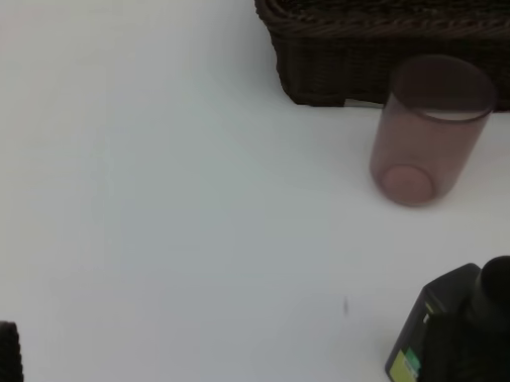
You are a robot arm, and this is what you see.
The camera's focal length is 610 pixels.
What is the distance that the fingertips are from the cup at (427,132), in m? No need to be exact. 0.31 m
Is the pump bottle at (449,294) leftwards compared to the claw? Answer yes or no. No
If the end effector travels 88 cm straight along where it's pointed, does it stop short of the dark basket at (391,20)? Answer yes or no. No
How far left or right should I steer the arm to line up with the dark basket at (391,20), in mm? Right: 134 mm
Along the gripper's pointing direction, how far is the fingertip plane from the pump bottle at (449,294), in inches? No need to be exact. 6 in
